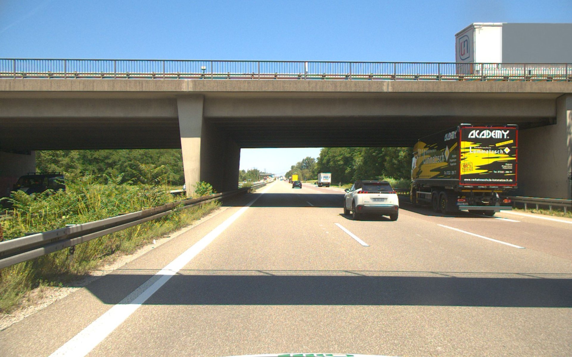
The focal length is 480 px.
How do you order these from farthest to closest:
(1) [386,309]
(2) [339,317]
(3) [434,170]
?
(3) [434,170], (1) [386,309], (2) [339,317]

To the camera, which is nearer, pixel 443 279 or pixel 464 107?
pixel 443 279

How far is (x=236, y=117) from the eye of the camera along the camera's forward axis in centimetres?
2665

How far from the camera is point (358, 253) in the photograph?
10.1m

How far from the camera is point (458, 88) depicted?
26.3 m

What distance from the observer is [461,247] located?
11.5 meters

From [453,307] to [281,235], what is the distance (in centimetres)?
790

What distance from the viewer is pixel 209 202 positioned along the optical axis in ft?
75.5

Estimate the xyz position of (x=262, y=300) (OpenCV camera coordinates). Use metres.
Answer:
(-0.35, 1.51, 6.13)

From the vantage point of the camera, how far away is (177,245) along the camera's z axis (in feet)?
36.5

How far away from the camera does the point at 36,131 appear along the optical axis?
110 ft

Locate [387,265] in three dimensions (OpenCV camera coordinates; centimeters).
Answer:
(178, 157, 882)

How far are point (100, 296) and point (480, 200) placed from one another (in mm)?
17865

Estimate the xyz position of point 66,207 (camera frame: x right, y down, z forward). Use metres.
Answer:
(-5.85, 0.80, 12.58)

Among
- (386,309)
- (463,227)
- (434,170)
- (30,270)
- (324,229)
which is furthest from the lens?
(434,170)

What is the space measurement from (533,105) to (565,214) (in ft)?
23.2

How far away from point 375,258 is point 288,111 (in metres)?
18.0

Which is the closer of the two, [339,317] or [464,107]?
[339,317]

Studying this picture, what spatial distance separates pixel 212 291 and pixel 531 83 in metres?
25.5

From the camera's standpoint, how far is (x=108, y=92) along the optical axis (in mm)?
24711

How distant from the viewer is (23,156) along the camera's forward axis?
48440 mm

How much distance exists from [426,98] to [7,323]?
25626 mm
